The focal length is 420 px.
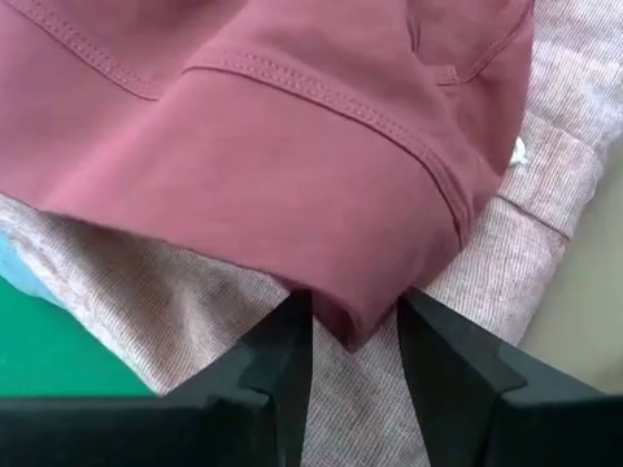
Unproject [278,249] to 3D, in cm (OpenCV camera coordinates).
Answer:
(-0.7, 0.3, 8.5)

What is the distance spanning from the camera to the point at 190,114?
91 mm

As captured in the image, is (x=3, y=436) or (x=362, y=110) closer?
(x=3, y=436)

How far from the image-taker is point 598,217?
164 millimetres

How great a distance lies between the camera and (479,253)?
0.13 meters

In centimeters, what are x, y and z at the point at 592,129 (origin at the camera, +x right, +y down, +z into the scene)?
(9.5, -3.5, 13.9)

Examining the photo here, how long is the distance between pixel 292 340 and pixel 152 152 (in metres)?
0.05

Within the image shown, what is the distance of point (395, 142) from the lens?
95 millimetres

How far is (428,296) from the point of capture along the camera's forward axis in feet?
0.29

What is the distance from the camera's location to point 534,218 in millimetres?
131

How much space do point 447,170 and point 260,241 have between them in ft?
0.16

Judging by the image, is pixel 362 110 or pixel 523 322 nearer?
pixel 362 110

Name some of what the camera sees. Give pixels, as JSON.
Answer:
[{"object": "maroon garment", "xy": [353, 311]}]

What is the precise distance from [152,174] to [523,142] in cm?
11.5

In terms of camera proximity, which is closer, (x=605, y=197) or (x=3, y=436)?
(x=3, y=436)

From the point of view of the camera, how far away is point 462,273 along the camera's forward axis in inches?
4.85

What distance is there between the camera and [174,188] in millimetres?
86

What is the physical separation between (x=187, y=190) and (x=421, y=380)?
66 mm
